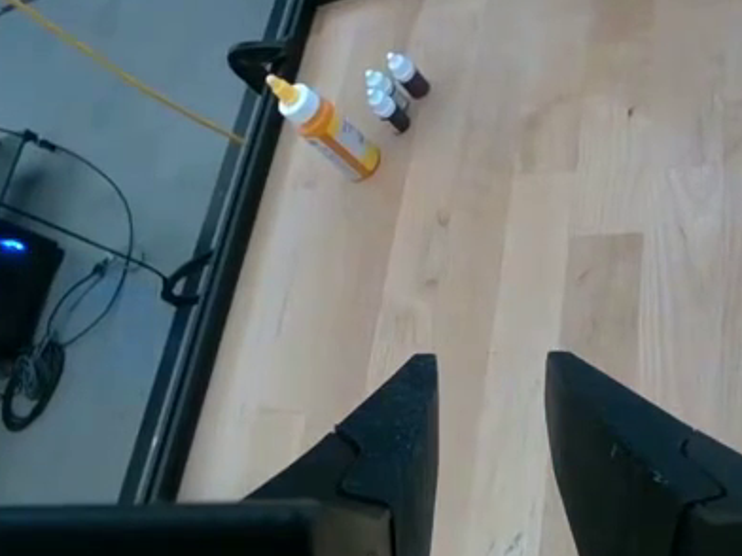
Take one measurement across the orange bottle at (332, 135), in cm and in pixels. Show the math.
True size: about 11.2 cm
Endpoints: (270, 76), (372, 172)
Size in the image = sqrt((372 - 270)^2 + (172 - 76)^2) = 140 px
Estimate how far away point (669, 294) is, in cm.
36.2
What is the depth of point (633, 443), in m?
0.071
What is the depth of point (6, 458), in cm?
199.0
